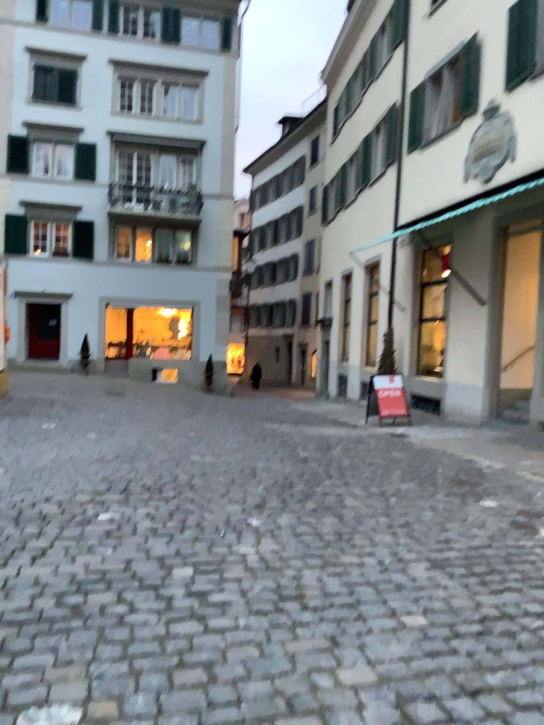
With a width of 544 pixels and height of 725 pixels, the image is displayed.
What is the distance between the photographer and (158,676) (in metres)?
2.35

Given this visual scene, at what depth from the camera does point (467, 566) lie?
3836mm

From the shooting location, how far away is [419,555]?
13.3 feet

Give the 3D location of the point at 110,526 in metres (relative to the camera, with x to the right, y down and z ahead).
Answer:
(-1.12, 1.21, 4.20)

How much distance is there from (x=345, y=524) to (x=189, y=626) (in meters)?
2.16

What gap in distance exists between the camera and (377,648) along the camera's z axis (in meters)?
2.67

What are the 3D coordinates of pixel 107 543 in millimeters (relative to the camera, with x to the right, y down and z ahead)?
(-1047, 1215, 3848)

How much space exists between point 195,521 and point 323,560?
112cm

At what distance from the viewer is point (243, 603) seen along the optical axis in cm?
308

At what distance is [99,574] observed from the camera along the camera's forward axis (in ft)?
10.9

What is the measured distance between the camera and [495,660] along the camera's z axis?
2631 millimetres

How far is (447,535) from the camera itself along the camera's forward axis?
14.9 ft

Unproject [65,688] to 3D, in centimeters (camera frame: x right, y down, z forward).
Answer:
(-77, 124, 223)

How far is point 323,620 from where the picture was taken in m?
2.93
